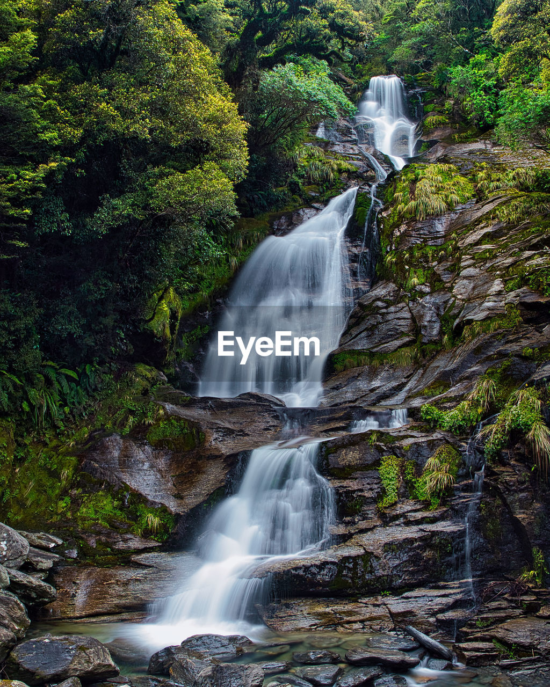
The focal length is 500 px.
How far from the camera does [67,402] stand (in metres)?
12.1

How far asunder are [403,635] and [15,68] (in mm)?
14129

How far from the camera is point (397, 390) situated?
1349 centimetres

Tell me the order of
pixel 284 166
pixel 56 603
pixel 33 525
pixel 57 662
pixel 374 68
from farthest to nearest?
pixel 374 68, pixel 284 166, pixel 33 525, pixel 56 603, pixel 57 662

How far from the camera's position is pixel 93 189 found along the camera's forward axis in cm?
1318

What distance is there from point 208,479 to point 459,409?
5578 millimetres

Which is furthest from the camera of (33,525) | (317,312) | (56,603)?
(317,312)

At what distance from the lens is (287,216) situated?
2164 centimetres

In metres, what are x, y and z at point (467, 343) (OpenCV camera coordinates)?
(4.83, -0.01, 12.45)

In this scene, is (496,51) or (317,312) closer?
(317,312)

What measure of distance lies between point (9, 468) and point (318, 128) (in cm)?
2397

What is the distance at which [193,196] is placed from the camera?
12680mm

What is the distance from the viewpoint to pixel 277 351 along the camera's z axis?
17.1m

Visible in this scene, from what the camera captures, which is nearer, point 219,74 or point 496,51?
point 219,74

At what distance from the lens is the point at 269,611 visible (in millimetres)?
8148

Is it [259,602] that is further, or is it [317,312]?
[317,312]

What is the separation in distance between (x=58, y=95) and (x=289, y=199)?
12.3 meters

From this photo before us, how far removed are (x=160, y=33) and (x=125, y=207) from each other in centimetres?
482

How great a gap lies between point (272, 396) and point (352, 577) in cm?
661

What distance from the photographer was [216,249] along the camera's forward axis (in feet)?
52.7

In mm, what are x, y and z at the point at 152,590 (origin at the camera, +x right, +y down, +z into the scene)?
(-2164, 4351, 8727)

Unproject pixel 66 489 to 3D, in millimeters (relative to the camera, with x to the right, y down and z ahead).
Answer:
(-4405, 3086, 10477)

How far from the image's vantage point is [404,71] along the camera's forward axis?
3281 cm
